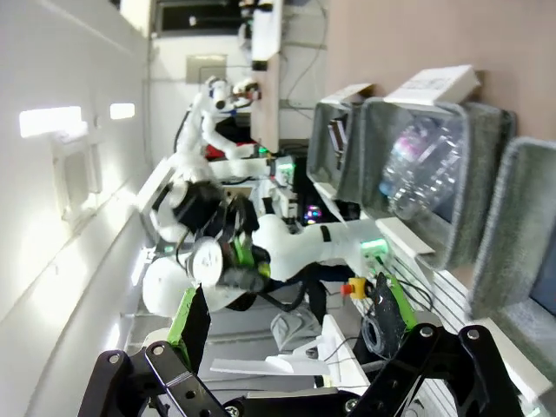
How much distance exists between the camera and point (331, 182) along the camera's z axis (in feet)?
2.710

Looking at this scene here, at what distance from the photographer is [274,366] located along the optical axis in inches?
40.76

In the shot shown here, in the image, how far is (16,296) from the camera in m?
1.452

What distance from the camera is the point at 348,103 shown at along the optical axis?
2.022 ft

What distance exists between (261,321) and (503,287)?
379.8cm

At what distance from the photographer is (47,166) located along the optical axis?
2025mm

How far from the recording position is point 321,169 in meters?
0.859

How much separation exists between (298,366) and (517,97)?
101.0cm

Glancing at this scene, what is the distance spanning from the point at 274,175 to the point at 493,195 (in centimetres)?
175.1

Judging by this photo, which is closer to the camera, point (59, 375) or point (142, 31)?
point (59, 375)

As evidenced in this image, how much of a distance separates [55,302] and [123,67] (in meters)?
3.468

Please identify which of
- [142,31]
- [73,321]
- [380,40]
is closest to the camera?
[380,40]

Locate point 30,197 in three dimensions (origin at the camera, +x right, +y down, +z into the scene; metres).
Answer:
(-1.827, -0.120, 1.776)

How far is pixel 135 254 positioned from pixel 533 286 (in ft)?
14.487

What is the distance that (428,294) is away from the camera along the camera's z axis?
0.691m

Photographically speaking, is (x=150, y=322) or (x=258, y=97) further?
(x=150, y=322)

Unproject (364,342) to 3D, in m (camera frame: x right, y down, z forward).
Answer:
(0.279, 0.436, 0.986)

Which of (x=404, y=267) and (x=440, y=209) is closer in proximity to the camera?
(x=440, y=209)

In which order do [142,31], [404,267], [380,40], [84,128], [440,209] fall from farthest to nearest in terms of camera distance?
1. [142,31]
2. [84,128]
3. [404,267]
4. [380,40]
5. [440,209]

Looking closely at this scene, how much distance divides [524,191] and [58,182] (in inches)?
114.48

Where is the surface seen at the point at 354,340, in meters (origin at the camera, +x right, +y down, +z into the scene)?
(0.256, 0.444, 1.032)

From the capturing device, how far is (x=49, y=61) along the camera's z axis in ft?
6.340

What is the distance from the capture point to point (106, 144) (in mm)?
3324
